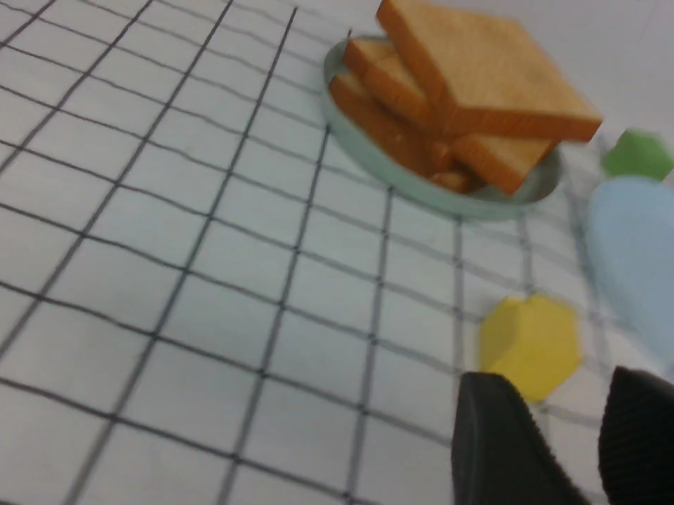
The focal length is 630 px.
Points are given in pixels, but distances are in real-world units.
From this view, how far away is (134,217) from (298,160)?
0.421 feet

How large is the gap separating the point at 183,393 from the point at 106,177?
0.12m

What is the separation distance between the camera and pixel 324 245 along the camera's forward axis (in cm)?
34.1

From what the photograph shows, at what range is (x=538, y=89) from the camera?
0.38 m

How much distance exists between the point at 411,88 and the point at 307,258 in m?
0.12

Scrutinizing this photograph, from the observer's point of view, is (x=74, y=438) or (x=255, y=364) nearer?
(x=74, y=438)

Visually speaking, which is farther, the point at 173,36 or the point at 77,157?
the point at 173,36

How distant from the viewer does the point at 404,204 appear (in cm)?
40.2

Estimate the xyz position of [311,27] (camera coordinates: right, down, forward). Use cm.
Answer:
(-2.2, -19.1, 54.2)

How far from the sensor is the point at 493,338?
313 mm

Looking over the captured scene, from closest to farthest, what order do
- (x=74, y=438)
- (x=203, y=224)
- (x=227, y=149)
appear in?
(x=74, y=438)
(x=203, y=224)
(x=227, y=149)

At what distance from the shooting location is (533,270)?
400 millimetres

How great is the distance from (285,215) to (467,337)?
11.6 cm

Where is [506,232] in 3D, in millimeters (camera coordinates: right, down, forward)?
(111, -13, 420)

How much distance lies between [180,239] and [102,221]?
1.38 inches

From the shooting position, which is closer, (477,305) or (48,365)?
(48,365)

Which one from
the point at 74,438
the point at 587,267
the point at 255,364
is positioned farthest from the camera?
the point at 587,267

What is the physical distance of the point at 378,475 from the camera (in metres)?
0.25

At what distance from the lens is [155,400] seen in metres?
0.23

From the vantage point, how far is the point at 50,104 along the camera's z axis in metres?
0.32

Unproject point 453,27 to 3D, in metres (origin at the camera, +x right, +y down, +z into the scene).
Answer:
(0.071, -0.138, 0.395)

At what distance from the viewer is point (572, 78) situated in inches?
21.99

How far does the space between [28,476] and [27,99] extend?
0.20 m
